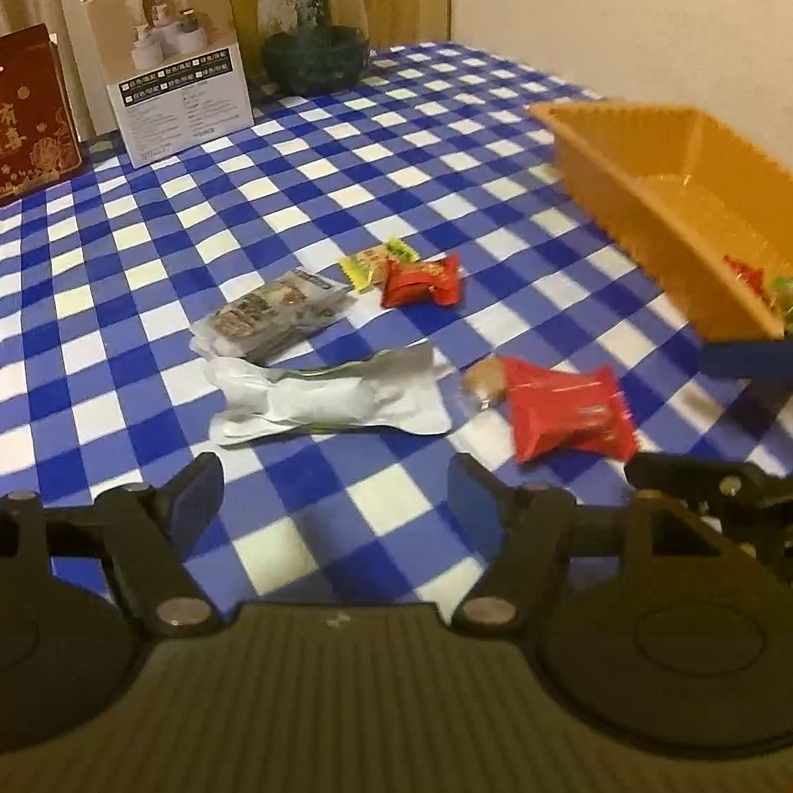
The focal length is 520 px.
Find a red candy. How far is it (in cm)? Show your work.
Location: (429, 280)
Edge pixels: (385, 284), (460, 280)
Span in the image = √((460 - 385)² + (284 - 280)²) = 75 px
Actual span ≈ 4.3 cm
Distance = focal length · actual span / span in the image = 520 · 4.3 / 75 = 29.8 cm
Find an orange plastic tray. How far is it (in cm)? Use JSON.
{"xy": [670, 183], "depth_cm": 38.8}
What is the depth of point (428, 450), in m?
0.234
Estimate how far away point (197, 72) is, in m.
0.437
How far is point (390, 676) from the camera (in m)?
0.049
